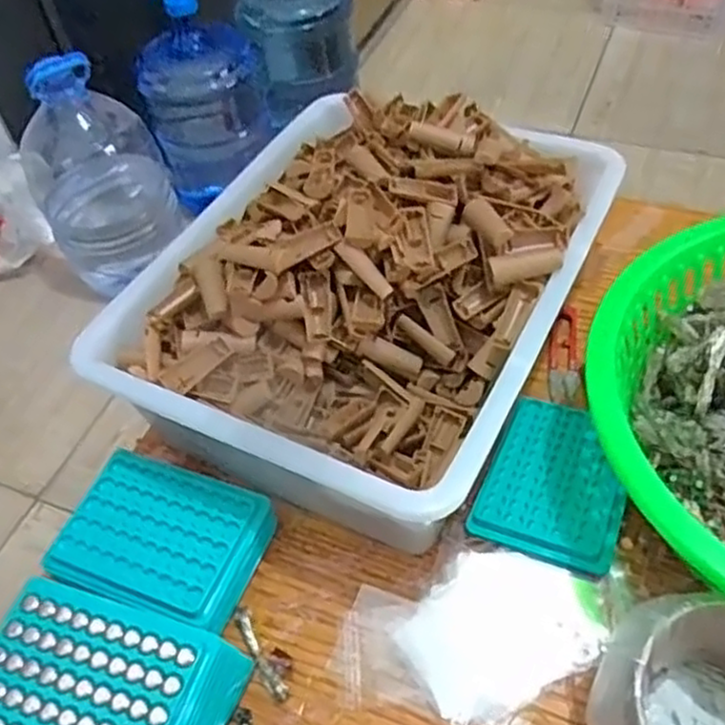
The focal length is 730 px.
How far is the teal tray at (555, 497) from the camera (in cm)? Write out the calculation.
Opposite edges: (583, 411), (531, 557)
Real size ≈ 10.8 cm
Size in the image = √((583 - 531)² + (557 - 411)²) = 155 px
Depth = focal length · real size / size in the image = 730 · 10.8 / 155 = 50.9 cm
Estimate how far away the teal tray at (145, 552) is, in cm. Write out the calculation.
Opposite edges: (75, 509), (256, 570)
Real size ≈ 13.1 cm
Size in the image = √((256 - 75)² + (570 - 509)²) = 191 px
Depth = focal length · real size / size in the image = 730 · 13.1 / 191 = 50.1 cm
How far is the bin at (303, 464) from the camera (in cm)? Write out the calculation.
Opposite edges: (546, 131), (348, 528)
Real size ≈ 33.4 cm
Size in the image = √((546 - 348)² + (528 - 131)²) = 444 px
Depth = focal length · real size / size in the image = 730 · 33.4 / 444 = 54.9 cm
